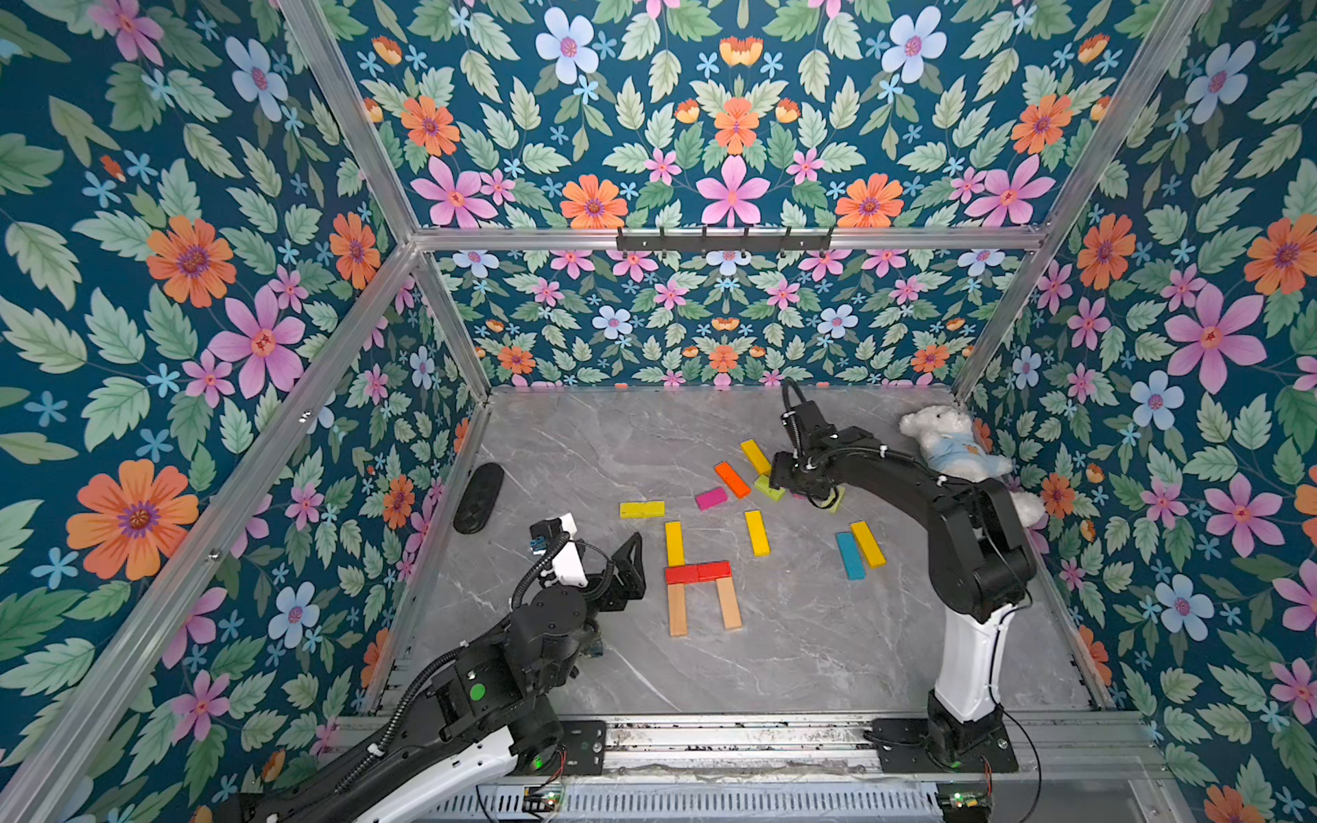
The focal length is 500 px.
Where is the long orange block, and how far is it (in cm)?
(723, 469), 107.4 cm
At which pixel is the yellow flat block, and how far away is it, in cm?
(656, 509), 101.0 cm
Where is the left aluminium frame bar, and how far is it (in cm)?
(137, 642), 47.6 cm
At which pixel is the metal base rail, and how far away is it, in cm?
(1069, 746), 76.5 cm
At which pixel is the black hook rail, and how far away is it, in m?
(746, 242), 0.938 m
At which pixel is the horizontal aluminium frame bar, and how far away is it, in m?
(420, 239), 0.951 m
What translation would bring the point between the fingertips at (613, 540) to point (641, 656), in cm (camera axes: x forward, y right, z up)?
13.0, 2.4, -22.2
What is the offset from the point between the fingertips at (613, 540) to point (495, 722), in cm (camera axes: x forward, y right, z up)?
-20.6, -8.5, -14.1
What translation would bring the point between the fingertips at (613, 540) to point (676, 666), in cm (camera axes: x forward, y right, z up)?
11.7, 8.5, -23.4
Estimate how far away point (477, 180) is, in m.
0.88
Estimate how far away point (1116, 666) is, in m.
0.83
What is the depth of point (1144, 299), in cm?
76.6
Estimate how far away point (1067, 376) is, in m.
0.93
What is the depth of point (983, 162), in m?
0.86
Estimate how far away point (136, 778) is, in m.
0.51
